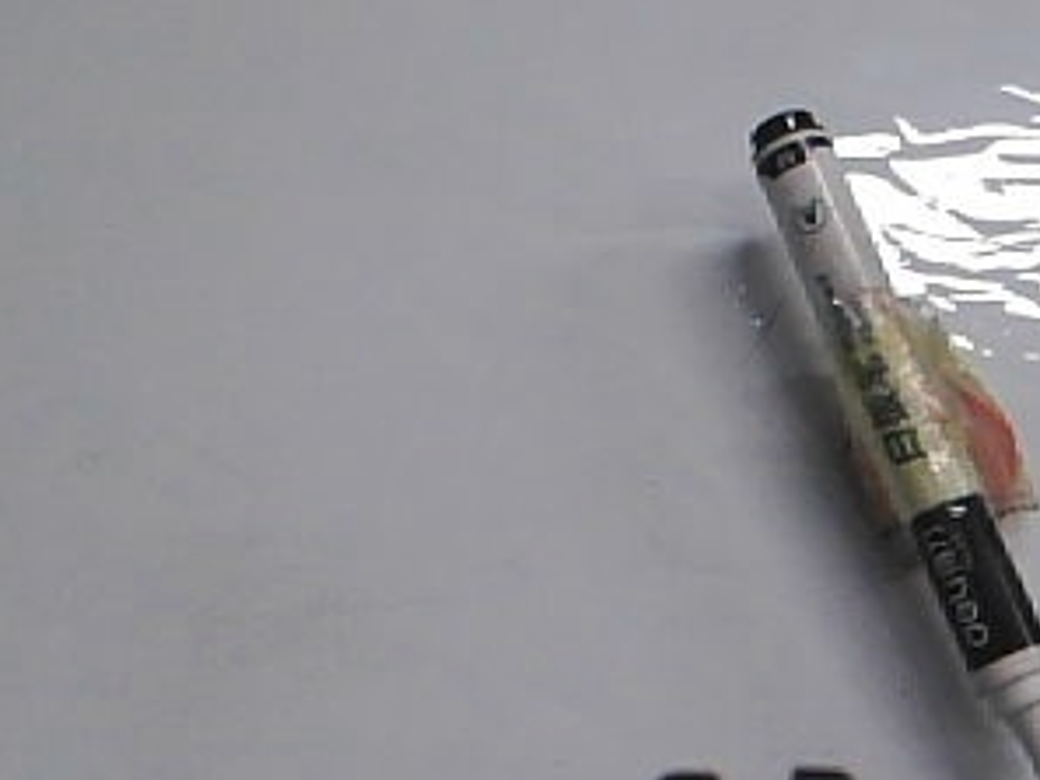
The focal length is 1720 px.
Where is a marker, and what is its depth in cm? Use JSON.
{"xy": [901, 407], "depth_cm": 29.2}
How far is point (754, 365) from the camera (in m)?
0.32
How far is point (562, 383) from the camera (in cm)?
32.1
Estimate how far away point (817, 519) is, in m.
0.31
